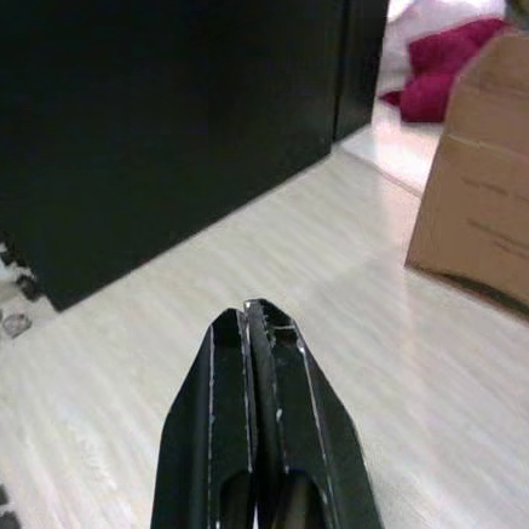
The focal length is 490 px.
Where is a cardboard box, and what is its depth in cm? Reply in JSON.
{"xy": [502, 203], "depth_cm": 74.8}
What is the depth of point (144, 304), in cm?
102.4
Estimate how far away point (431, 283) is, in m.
0.983
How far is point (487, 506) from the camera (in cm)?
72.8
